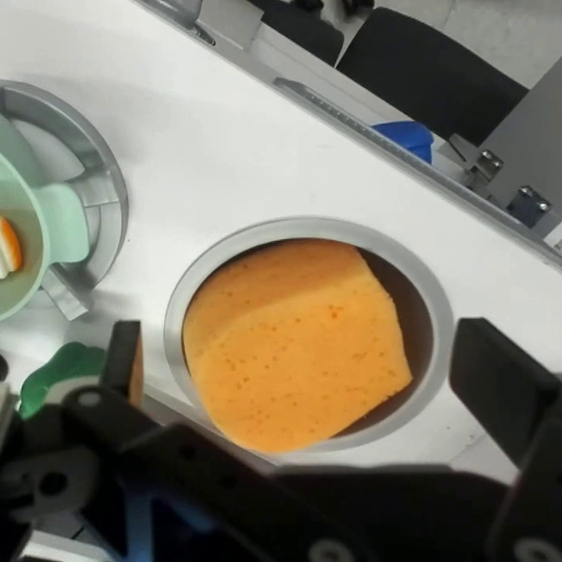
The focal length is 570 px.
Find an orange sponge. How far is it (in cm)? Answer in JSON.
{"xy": [293, 332], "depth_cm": 30.5}
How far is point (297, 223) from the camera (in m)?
0.30
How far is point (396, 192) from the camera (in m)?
0.28
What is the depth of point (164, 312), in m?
0.34
